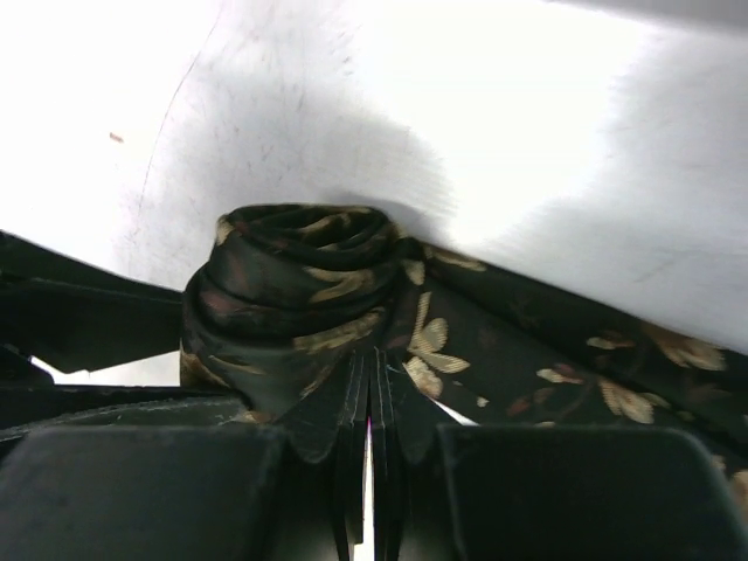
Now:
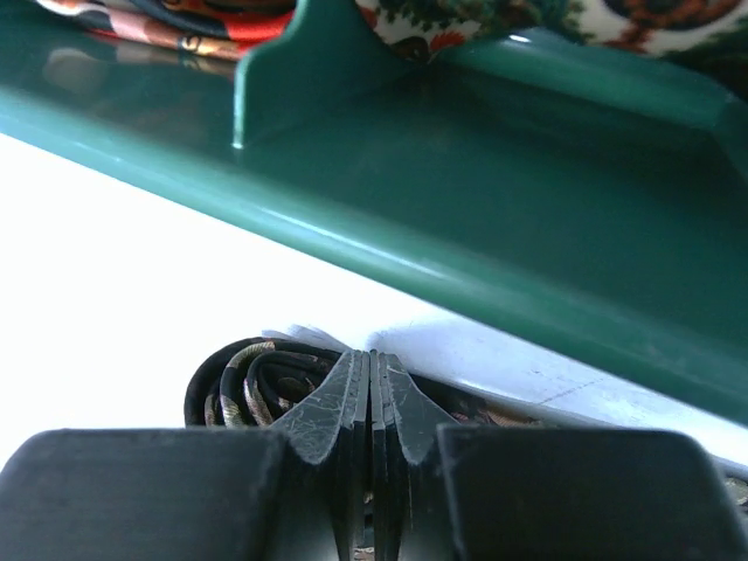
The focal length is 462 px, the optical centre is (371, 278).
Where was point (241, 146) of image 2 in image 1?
out of view
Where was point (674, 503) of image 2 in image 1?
on the gripper
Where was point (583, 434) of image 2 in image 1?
on the gripper
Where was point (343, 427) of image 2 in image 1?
on the gripper
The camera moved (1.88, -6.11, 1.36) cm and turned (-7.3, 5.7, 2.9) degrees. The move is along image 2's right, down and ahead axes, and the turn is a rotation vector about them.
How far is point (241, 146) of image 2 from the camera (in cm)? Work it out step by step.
In image 1: out of view, so can't triangulate
Estimated depth ≈ 4.7 cm
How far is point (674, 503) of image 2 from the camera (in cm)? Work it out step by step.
In image 1: it moves with the camera, so can't triangulate
Estimated depth ≈ 2.8 cm
